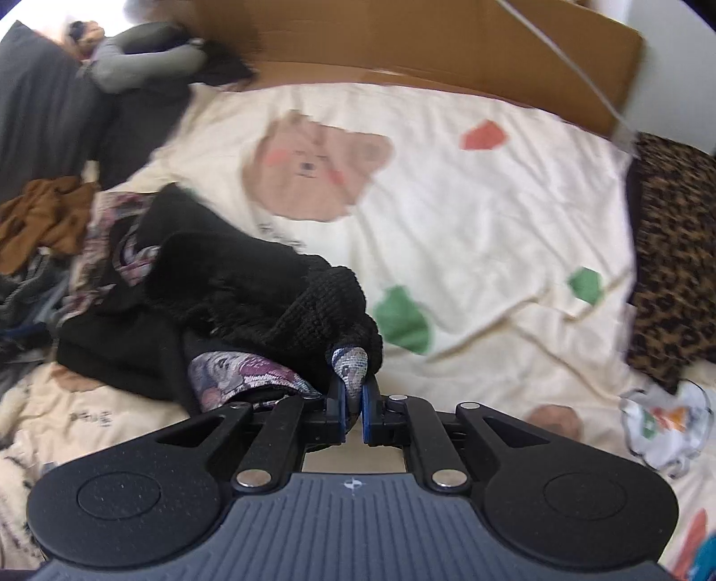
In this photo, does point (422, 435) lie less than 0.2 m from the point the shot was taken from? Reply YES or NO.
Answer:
YES
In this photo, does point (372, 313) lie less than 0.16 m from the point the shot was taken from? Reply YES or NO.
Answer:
NO
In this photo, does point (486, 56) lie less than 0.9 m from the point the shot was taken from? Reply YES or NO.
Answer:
YES
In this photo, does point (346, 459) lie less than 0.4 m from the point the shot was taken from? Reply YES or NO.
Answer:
YES
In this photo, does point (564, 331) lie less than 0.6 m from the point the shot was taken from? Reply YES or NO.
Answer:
YES
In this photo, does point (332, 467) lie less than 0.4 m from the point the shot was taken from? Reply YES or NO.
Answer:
YES
